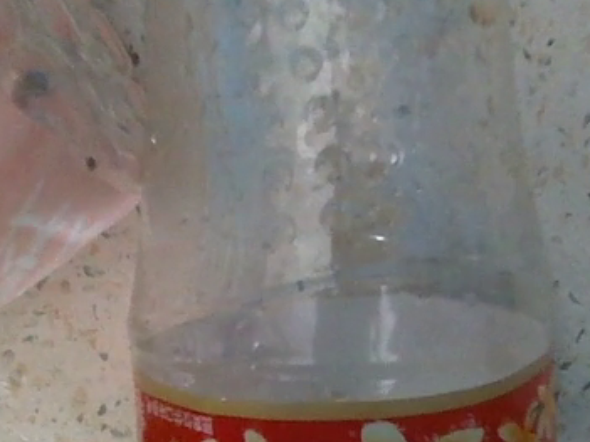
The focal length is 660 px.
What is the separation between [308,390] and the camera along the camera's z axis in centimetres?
7.1

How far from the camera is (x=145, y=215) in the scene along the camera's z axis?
0.441 feet

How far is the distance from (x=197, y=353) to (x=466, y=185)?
0.235 feet

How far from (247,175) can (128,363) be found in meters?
0.045

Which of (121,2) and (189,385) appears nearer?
(189,385)

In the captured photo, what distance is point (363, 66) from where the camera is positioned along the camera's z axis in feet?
0.425

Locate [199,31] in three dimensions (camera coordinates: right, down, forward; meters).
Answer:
(-0.018, -0.037, 0.131)

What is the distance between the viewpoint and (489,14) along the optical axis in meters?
0.127

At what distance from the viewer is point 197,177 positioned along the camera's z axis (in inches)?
5.24

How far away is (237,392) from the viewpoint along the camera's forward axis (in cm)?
7.4

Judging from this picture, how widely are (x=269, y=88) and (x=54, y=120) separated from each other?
5.6 centimetres

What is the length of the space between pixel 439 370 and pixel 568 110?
0.254 feet

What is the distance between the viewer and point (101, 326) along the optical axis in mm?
136

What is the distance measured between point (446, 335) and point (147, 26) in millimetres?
91

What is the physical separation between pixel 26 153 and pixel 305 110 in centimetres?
6.3

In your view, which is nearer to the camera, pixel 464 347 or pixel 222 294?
pixel 464 347

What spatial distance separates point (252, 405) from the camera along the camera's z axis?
2.88 inches

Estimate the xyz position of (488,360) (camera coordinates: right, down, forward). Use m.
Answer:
(0.023, 0.016, 0.075)

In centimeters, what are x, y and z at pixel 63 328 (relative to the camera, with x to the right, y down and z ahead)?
(-4.6, 2.2, 13.7)

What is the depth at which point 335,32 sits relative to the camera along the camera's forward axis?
0.425ft

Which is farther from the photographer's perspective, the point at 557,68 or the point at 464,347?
the point at 557,68
